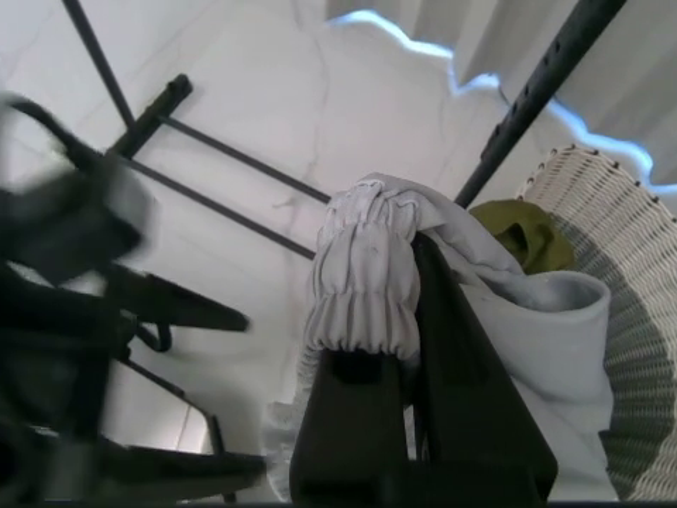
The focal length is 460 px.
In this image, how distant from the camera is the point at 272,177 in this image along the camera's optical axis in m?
1.091

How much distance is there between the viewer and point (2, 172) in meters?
1.024

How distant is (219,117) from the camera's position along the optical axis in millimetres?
1142

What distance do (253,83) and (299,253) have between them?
49.2cm

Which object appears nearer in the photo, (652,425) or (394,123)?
(652,425)

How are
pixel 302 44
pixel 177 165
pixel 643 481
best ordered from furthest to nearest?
pixel 302 44 → pixel 177 165 → pixel 643 481

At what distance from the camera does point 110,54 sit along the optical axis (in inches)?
46.58

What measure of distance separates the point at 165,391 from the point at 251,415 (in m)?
0.274

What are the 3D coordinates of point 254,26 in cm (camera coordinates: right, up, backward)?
(-23.2, 63.4, -126.9)

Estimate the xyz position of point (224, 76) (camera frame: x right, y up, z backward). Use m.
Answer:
(-0.294, 0.461, -1.191)

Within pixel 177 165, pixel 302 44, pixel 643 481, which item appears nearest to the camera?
pixel 643 481

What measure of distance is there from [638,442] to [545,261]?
0.409 metres

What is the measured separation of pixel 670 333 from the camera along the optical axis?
66.4 centimetres

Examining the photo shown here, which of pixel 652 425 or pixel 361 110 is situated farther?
pixel 361 110

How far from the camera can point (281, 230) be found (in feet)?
3.422

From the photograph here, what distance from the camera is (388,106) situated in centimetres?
120.9

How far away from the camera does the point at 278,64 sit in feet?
4.021

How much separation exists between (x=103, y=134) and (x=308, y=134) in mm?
486

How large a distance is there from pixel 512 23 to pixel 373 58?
1.233 ft

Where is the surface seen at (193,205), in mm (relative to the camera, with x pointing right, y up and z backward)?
(-328, 111, -1046)

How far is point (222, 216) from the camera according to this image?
41.02 inches

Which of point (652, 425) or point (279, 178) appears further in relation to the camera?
point (279, 178)

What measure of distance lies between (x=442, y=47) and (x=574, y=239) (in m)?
0.749
